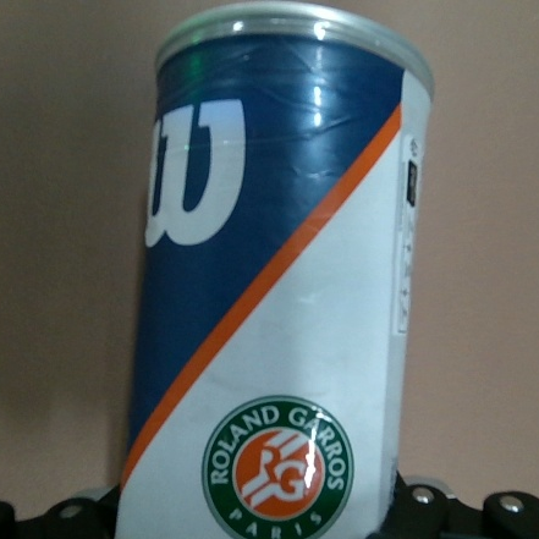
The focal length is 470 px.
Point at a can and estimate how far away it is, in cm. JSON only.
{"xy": [295, 104], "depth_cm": 9.6}
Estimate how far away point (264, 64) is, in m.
0.095
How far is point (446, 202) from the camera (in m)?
0.200
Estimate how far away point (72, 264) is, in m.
0.175
